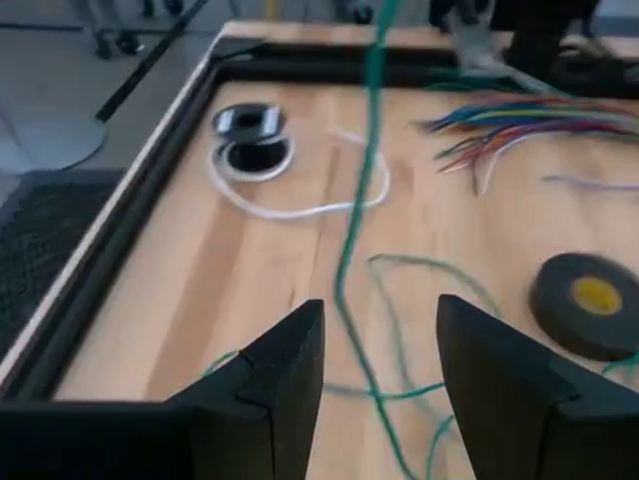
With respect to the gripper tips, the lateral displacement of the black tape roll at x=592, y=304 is 149mm to the right.
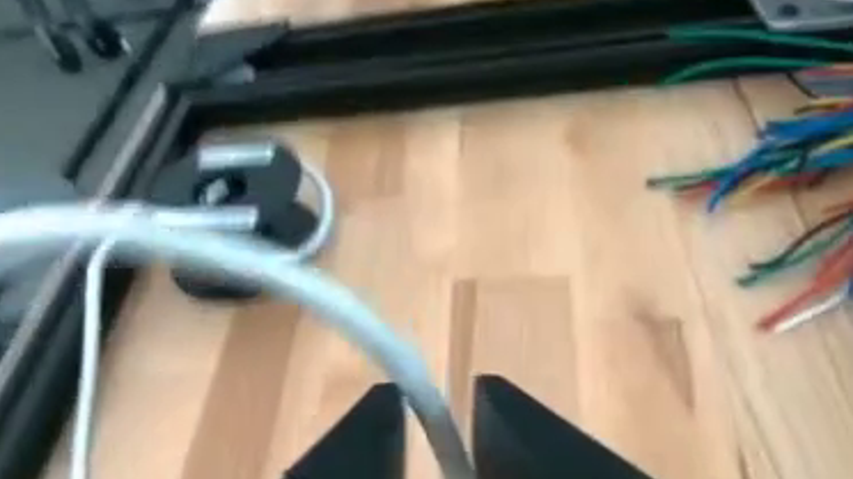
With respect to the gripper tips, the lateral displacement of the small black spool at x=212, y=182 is 82mm to the left.
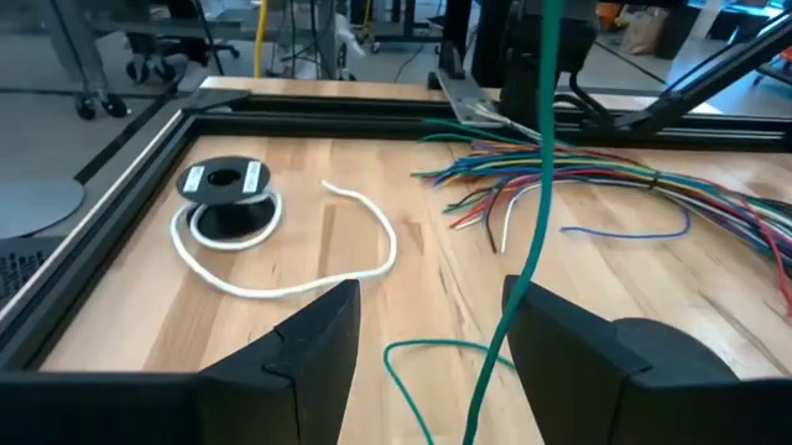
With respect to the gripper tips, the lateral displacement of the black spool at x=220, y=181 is 150mm to the left.
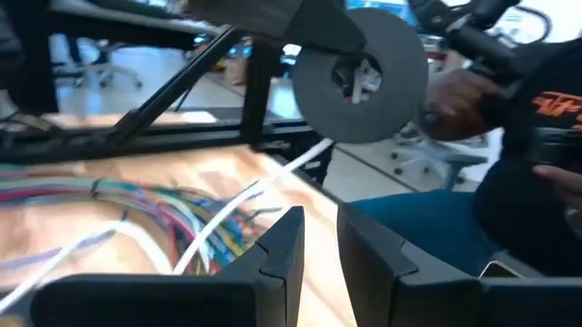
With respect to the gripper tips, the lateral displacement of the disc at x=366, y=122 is 29mm to the right.
